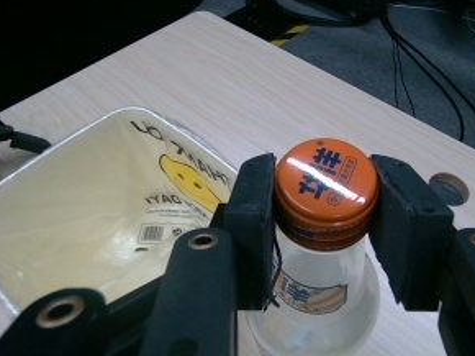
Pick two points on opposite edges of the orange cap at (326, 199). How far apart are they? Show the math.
True span ≈ 2.9 cm
Endpoints: (326, 138), (326, 250)
Span in pixels = 250 − 138 = 112 px
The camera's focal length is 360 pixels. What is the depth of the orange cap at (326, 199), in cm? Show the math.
Depth = focal length × true span / span in pixels = 360 × 2.9 / 112 = 9.3 cm
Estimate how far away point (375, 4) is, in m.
1.705
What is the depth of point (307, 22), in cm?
173.6
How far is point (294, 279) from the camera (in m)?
0.100
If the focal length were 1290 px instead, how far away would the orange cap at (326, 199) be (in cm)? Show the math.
Depth = focal length × true span / span in pixels = 1290 × 2.9 / 112 = 33.4 cm
